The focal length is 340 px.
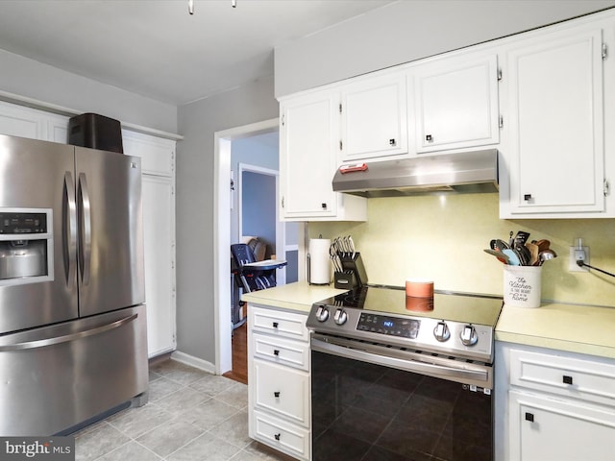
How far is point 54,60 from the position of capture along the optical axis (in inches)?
101

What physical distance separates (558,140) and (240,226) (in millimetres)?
4018

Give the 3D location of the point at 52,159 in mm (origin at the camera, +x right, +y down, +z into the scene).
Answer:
(-1542, -427, 2059)

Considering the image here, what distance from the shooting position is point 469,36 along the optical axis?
1667 mm

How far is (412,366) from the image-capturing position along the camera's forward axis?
1.40 meters

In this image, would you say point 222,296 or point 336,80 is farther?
point 222,296

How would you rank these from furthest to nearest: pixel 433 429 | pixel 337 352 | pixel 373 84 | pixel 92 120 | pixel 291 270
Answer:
1. pixel 291 270
2. pixel 92 120
3. pixel 373 84
4. pixel 337 352
5. pixel 433 429

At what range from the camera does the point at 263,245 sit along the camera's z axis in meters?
5.80

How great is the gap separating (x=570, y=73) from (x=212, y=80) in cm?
250

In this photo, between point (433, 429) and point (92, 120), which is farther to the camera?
point (92, 120)

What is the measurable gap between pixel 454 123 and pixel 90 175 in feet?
7.39

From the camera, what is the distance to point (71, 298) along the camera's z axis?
2.13 m

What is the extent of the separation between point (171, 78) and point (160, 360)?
2.69 m

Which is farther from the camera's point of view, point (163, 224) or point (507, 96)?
point (163, 224)

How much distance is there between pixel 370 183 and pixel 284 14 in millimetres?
1129

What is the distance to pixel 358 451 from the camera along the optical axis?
158 cm

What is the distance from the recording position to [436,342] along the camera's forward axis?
136cm

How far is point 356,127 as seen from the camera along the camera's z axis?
78.8 inches

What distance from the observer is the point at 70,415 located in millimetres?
2098

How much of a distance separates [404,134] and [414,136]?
6 centimetres

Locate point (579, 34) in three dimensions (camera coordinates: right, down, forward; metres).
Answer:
(1.16, -0.84, 1.46)

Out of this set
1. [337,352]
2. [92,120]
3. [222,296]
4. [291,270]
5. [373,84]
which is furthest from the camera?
[291,270]

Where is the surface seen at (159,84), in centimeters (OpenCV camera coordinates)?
(-130, -129, 299)
